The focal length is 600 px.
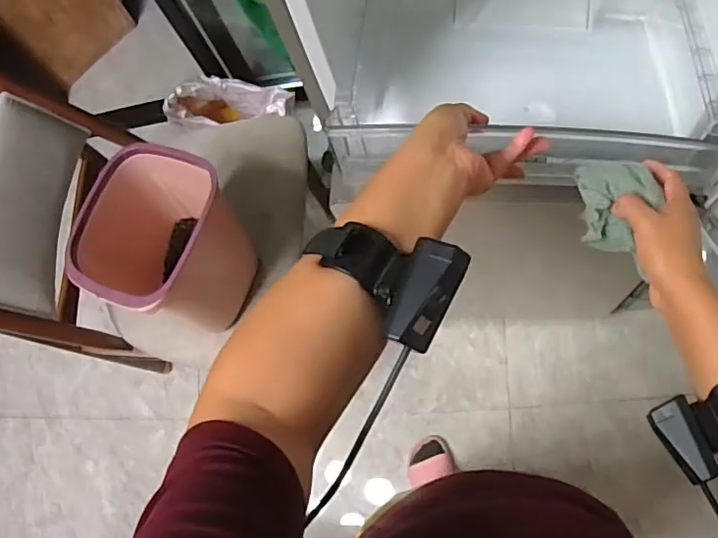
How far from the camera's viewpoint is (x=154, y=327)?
1124 millimetres

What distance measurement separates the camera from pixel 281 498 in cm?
30.3

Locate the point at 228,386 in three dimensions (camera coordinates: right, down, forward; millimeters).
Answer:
(-79, 67, 349)

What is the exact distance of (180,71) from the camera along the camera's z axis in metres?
1.961

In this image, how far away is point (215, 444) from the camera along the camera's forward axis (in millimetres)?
312

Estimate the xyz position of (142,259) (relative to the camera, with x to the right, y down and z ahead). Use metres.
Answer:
(-0.399, -0.022, 1.054)

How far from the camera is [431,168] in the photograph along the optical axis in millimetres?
432

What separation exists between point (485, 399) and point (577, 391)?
0.754 feet

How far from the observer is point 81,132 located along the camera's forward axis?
3.499 ft

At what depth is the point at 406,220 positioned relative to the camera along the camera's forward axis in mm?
408

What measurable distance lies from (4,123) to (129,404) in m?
0.928

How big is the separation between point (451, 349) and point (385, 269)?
1.063 m

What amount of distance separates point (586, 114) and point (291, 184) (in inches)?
23.34

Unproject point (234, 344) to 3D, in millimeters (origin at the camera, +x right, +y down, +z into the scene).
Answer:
(-78, 45, 366)

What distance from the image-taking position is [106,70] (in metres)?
1.929

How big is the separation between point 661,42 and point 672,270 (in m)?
0.453

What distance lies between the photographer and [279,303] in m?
0.369

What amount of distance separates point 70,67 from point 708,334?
209.9cm
